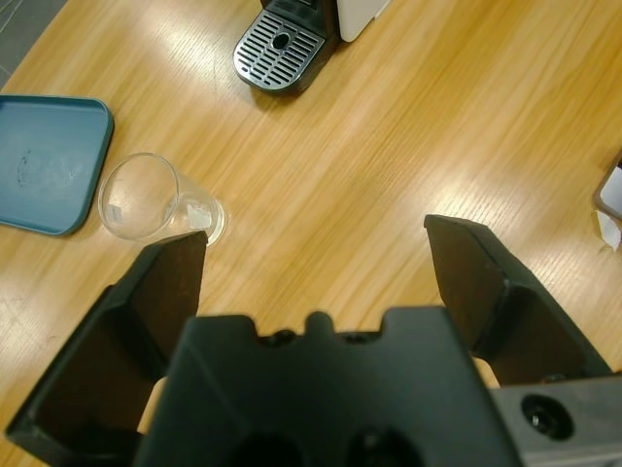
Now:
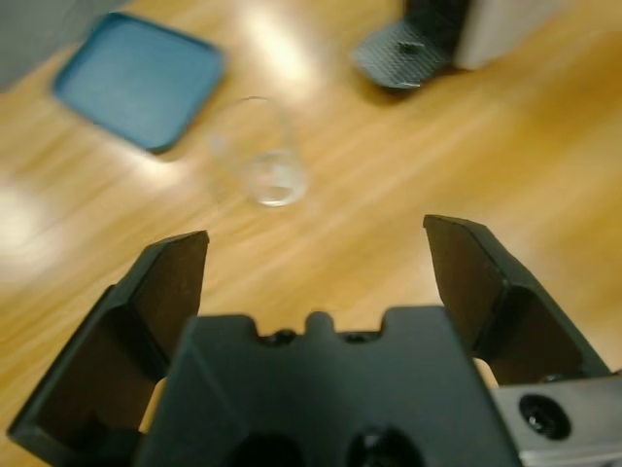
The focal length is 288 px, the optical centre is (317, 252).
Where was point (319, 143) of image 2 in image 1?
[225, 169]
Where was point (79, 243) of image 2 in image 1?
[33, 345]
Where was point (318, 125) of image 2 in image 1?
[219, 151]
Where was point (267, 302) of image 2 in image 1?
hidden
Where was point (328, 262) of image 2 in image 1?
[269, 289]
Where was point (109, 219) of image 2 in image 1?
[51, 312]
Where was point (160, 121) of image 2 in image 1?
[66, 197]
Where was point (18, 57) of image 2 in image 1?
out of view
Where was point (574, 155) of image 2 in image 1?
[481, 98]
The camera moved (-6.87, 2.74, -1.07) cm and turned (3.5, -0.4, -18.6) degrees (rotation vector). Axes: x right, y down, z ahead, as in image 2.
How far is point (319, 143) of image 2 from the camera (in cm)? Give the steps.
In image 1: (225, 169)
Lens distortion: small
Without the rotation = (225, 169) rotated by (-3.5, 0.4, 18.6) degrees = (257, 164)
Shift in x = 257 − 319 = -62 px
Pixels from centre = 257 − 317 = -60 px
Depth = (focal length × move right − pixels from centre × move ahead) ÷ shift = (288 × (-6.87) − (-60) × (-1.07)) ÷ (-62) = (-1978.56 − 64.2) ÷ (-62) = -2042.76 ÷ (-62) = 32.9 cm
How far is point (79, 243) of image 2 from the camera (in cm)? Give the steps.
In image 1: (33, 345)
Lens distortion: too large to triangulate
Depth by eye ≈ 33.8 cm
